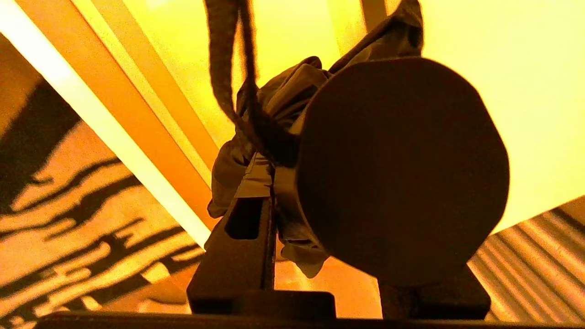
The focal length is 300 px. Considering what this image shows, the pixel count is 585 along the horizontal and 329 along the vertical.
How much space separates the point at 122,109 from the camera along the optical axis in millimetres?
243

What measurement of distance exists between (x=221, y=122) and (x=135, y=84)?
4.07 inches

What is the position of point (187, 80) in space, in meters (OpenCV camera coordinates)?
(-0.117, -0.094, 0.328)

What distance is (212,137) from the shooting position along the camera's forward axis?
357 mm

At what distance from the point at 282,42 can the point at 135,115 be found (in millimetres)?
165

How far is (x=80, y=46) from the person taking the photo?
22.4cm

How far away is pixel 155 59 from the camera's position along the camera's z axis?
30.4cm

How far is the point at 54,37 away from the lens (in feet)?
0.656

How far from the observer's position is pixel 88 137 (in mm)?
606

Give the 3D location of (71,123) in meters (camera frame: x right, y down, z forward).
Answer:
(-0.439, -0.081, 0.582)

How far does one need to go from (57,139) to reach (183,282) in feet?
1.687

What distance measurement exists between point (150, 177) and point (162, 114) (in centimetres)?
8.1

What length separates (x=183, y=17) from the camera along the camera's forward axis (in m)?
0.293

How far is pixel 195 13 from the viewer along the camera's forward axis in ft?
0.961

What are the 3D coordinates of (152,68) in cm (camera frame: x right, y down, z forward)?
(-14.2, -9.7, 29.9)

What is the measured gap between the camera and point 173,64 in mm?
316
